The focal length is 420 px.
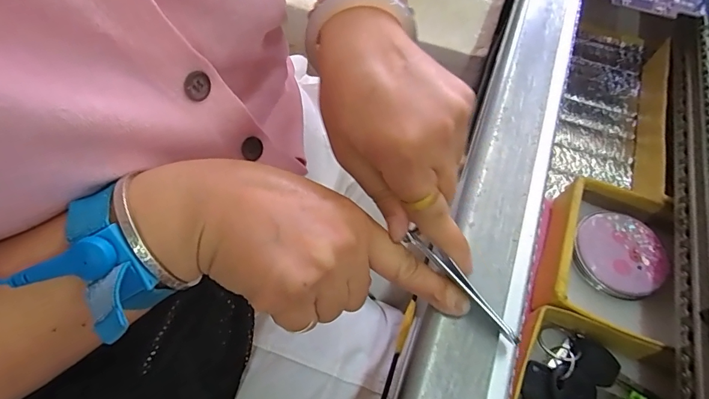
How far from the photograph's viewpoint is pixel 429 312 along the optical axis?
22.0 centimetres

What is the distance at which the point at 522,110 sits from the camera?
289mm

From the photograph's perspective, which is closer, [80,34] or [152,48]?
[80,34]

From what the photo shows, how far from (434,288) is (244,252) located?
97 millimetres

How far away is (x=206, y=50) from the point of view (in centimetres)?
20.6

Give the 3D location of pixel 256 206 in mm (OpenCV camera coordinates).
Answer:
(-42, 3, 181)

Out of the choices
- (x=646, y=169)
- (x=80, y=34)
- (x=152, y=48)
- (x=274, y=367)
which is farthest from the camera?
(x=646, y=169)

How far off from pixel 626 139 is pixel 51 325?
0.48m

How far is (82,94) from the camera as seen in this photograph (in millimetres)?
162

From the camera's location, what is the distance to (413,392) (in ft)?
0.66

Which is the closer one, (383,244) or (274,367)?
(383,244)

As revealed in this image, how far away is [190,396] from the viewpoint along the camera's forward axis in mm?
294

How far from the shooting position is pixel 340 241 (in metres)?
0.18

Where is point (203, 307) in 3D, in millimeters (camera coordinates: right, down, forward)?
(-106, 76, 295)

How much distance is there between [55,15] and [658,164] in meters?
0.46

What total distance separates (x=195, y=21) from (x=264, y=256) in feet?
0.37

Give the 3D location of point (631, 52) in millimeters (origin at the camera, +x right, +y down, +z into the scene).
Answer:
(321, -170, 485)

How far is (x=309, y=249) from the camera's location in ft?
0.58

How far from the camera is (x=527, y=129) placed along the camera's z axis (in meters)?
0.28

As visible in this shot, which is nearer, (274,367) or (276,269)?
(276,269)

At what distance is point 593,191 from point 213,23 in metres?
0.31

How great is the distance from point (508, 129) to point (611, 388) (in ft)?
0.61

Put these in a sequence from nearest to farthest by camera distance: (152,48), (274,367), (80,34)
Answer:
(80,34), (152,48), (274,367)
